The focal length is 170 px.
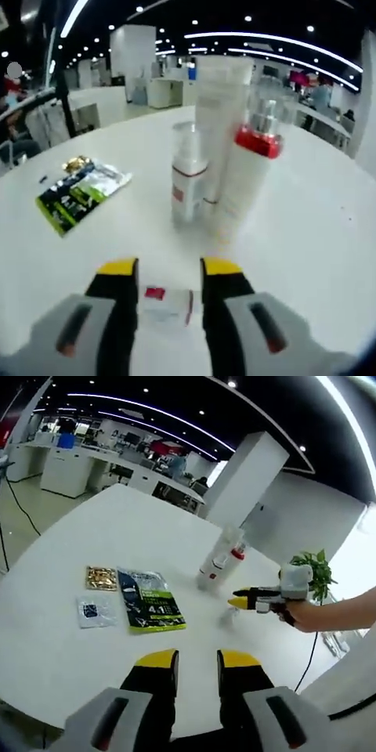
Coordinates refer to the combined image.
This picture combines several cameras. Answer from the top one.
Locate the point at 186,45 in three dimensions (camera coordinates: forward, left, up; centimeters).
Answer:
(367.5, -12.3, 439.9)

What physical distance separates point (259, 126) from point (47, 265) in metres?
0.266

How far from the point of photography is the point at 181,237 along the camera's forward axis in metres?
0.194

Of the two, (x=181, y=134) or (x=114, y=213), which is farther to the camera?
(x=114, y=213)

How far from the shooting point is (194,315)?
0.402 ft

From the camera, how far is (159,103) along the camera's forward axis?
319.0cm

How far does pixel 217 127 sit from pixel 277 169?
0.904ft

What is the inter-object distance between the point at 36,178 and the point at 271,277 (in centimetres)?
46.8

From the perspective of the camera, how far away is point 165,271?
0.518ft

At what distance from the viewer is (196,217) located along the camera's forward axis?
0.200 meters

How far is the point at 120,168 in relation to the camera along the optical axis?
297 mm

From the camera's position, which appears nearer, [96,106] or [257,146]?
[257,146]

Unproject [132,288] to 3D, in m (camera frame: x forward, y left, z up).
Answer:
(0.075, 0.029, -0.056)

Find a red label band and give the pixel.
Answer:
[258,141]

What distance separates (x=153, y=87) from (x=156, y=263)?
3.591m

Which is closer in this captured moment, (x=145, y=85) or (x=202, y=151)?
(x=202, y=151)

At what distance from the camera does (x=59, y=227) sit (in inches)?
6.85

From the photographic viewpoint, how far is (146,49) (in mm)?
2859
